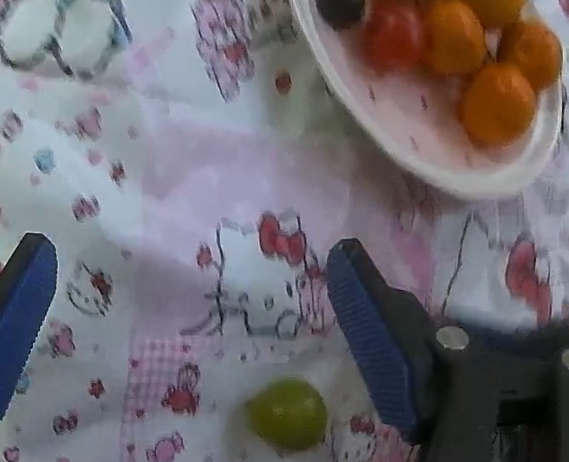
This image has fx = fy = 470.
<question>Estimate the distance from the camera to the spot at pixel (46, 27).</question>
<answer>146 mm</answer>
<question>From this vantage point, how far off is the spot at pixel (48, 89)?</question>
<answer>149 mm</answer>
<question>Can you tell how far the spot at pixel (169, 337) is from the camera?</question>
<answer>168 mm</answer>
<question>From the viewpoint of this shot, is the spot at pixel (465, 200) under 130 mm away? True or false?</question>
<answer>false</answer>
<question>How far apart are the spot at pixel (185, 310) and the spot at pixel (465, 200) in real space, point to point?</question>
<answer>156 mm</answer>
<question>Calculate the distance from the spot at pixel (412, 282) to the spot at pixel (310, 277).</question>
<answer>57 mm</answer>
